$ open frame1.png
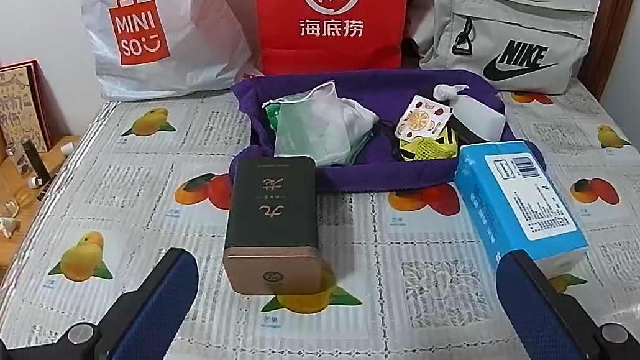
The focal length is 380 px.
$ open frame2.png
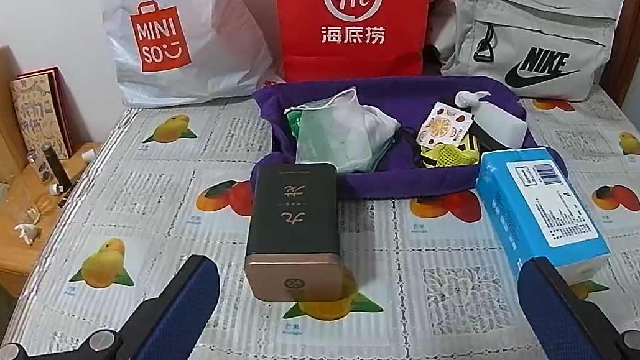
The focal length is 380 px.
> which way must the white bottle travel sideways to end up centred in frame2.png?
left
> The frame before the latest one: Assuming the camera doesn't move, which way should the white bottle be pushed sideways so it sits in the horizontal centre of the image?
left
